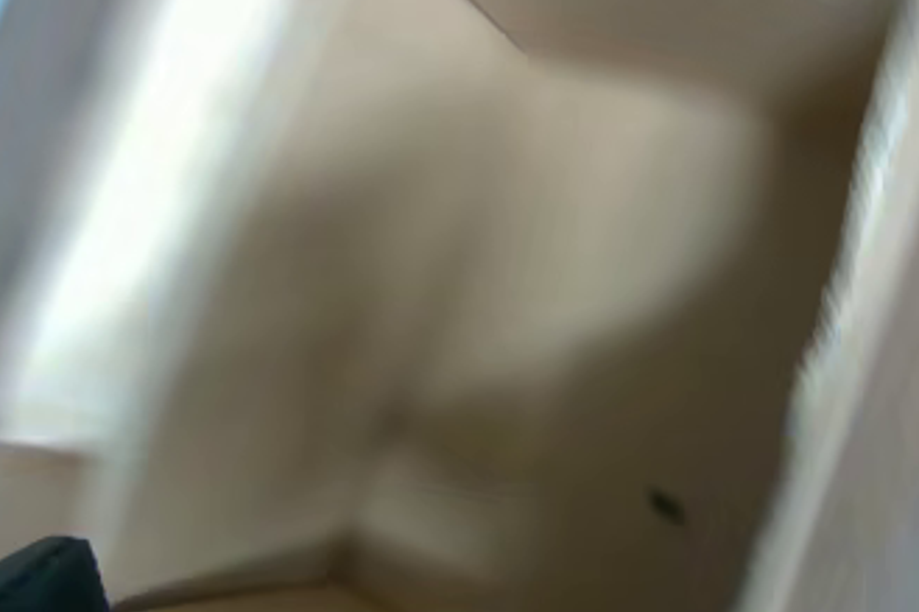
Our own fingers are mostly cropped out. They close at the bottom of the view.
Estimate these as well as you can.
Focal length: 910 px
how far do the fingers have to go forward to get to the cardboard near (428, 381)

175 mm

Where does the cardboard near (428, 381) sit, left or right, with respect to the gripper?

left

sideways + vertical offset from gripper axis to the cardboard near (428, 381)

26 mm left, 88 mm down

